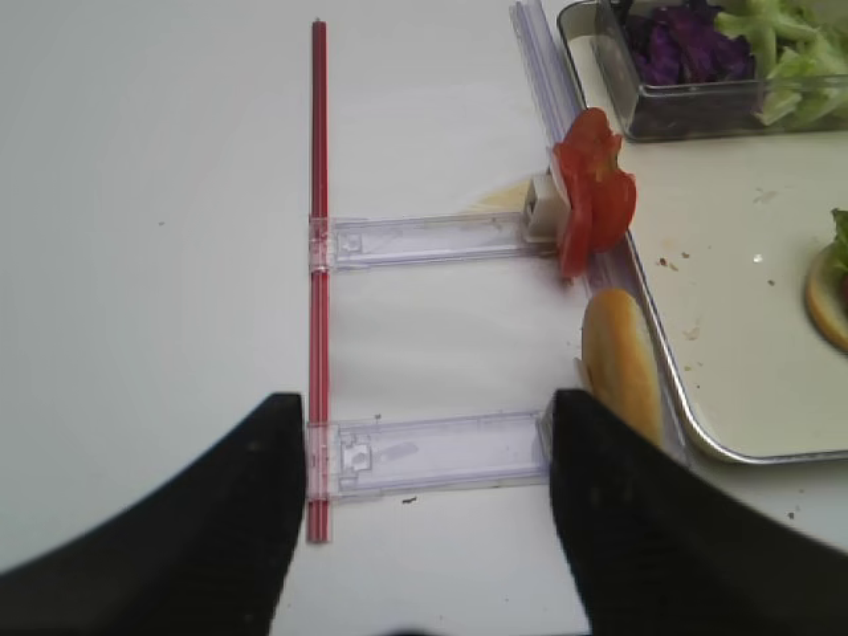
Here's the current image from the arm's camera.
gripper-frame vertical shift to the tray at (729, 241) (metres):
down: 0.051
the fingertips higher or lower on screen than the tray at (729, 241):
lower
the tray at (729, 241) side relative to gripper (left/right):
right
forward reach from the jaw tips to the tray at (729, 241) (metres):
0.283
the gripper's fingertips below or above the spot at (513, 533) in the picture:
above
